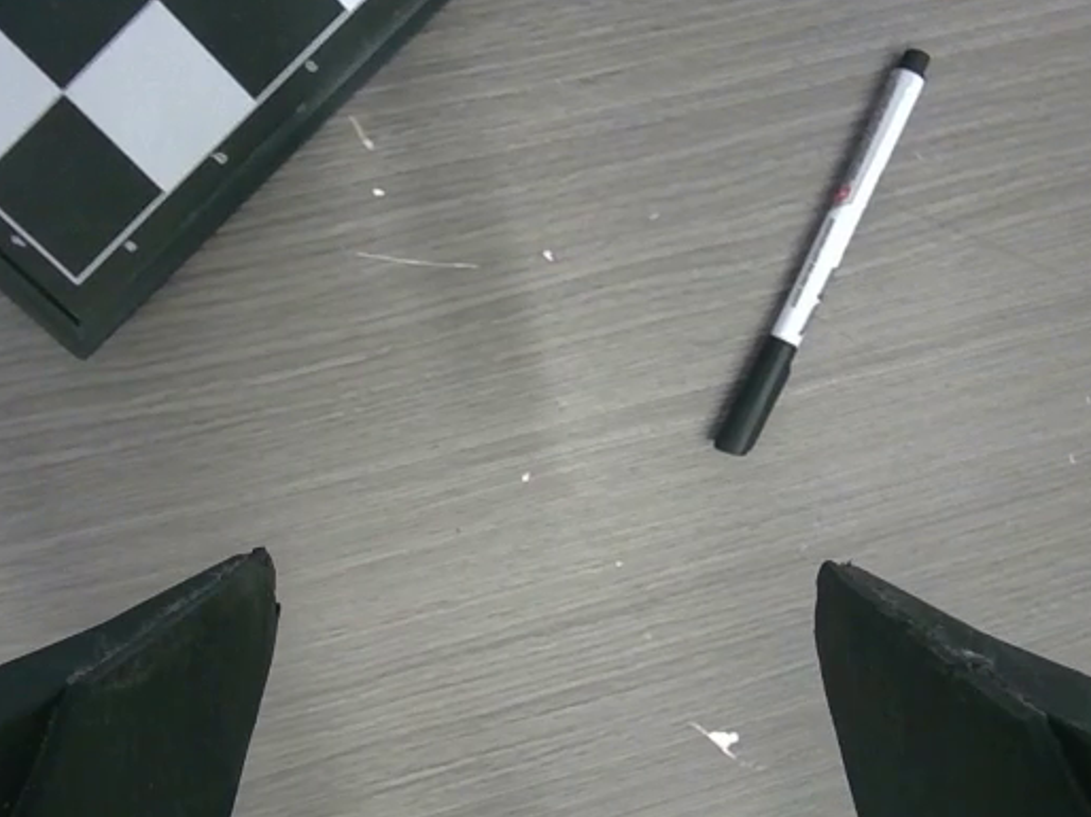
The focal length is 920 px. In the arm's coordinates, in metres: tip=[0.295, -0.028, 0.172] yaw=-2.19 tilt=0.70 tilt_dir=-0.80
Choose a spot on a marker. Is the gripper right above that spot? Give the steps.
Marker: at (767, 374)
Spot straight below the gripper: (478, 434)
Gap right in the image ≈ 0.095 m
Gap up in the image ≈ 0.020 m
Image right, in the arm's axes = (cos(yaw), sin(yaw)) = (cos(-2.19), sin(-2.19)) = (-0.580, -0.814)
Image up, in the arm's axes = (-sin(yaw), cos(yaw)) = (0.814, -0.580)
Move = gap right × image right + gap up × image up = 0.095 × (-0.580, -0.814) + 0.020 × (0.814, -0.580) = (-0.039, -0.089) m
New position = tip + move = (0.295, -0.028) + (-0.039, -0.089) = (0.256, -0.117) m
Distance to move = √((-0.039)² + (-0.089)²) = 0.097 m
Lined up (within 0.02 m)? 0.097 ≥ 0.02, so no
